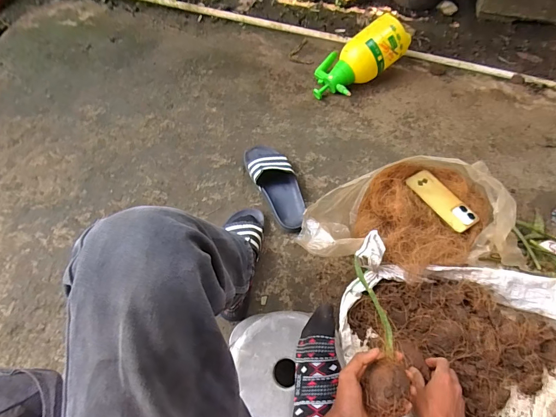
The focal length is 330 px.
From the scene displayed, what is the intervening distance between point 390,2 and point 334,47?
0.886ft

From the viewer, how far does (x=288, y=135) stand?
0.921m

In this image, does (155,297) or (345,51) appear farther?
(345,51)

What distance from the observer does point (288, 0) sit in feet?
3.747

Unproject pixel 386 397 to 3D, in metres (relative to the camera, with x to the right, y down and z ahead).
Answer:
(0.144, 0.250, 0.436)

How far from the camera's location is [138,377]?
247mm

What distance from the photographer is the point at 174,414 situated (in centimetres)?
26.8

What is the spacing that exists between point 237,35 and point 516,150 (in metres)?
0.894

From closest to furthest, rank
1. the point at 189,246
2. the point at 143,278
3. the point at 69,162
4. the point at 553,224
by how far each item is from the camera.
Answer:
the point at 143,278
the point at 189,246
the point at 553,224
the point at 69,162

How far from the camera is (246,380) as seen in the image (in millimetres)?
543

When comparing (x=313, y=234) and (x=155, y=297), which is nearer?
(x=155, y=297)

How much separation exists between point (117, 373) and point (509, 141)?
1.034m

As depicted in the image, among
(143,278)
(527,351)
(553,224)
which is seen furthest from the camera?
(553,224)

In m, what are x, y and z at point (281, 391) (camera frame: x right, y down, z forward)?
(0.006, 0.294, 0.537)

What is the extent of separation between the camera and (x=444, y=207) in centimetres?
71.6

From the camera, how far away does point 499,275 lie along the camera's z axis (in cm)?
67.1

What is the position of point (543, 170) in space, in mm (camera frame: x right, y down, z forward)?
(697, -101, 851)

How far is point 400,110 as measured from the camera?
95.4 centimetres

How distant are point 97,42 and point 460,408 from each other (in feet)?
4.263

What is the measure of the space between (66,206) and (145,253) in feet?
2.343

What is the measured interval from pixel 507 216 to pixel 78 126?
1048 mm

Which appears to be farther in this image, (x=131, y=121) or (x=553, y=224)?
(x=131, y=121)

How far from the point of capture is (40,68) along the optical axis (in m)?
1.009
